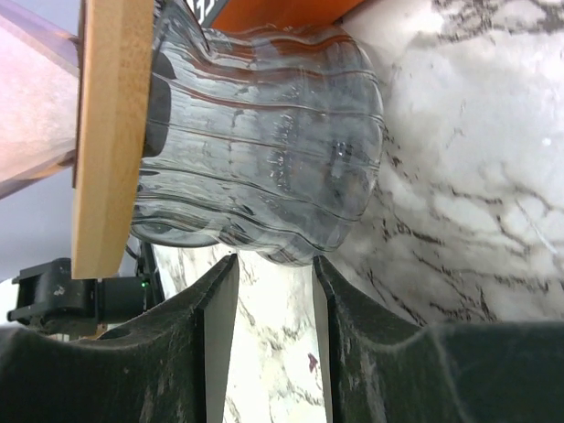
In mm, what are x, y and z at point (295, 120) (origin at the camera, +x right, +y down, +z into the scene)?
(5, -33, 130)

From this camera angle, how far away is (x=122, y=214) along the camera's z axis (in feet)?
0.335

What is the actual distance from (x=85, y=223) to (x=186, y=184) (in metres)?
0.033

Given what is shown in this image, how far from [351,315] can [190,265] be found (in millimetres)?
306

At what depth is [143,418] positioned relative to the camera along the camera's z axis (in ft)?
0.199

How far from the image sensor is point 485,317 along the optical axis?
10.6 cm

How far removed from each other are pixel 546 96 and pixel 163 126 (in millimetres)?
109

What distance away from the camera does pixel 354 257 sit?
15.8 centimetres

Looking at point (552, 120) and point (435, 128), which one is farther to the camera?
point (435, 128)

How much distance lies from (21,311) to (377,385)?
1.567ft

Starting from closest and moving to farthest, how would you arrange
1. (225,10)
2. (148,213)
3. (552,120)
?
(552,120) < (148,213) < (225,10)

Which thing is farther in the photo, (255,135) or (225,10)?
(225,10)

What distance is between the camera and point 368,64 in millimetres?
144

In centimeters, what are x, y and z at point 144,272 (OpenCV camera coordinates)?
(-20.1, 8.9, 52.6)

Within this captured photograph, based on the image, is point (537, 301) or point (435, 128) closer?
point (537, 301)

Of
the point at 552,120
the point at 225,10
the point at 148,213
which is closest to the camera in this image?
the point at 552,120

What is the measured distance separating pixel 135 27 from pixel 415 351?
0.089 metres

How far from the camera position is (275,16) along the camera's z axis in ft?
0.555

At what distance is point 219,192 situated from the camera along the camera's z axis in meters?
0.125

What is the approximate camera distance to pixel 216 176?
0.122 m

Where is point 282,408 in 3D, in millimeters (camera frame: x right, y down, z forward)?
(0, 113, 203)

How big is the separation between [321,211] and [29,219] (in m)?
0.722

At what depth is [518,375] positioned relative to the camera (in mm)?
30
